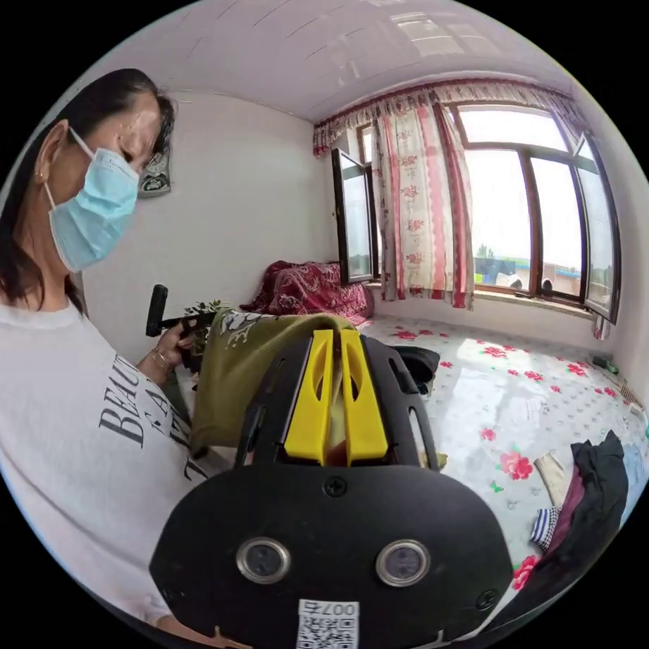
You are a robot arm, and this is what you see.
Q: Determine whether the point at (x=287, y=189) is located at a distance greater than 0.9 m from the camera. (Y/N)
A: Y
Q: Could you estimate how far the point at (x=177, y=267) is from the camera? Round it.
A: Around 1.3 m
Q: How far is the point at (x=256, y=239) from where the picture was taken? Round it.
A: Around 1.8 m
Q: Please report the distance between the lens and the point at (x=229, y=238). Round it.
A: Around 1.6 m
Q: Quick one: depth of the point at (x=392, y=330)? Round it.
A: Around 1.8 m
